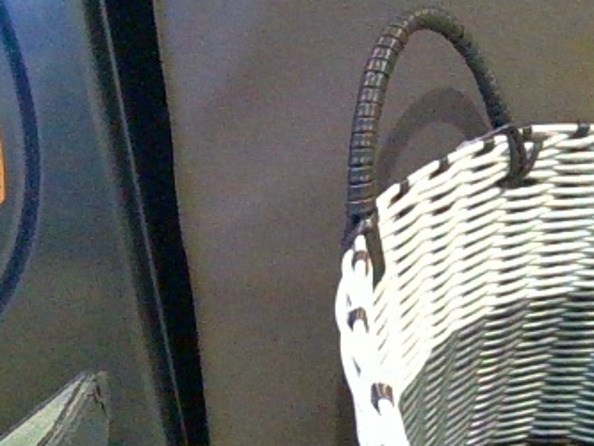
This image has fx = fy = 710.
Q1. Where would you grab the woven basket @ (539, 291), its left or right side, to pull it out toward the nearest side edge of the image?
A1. right

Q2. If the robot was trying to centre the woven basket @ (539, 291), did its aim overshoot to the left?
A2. yes

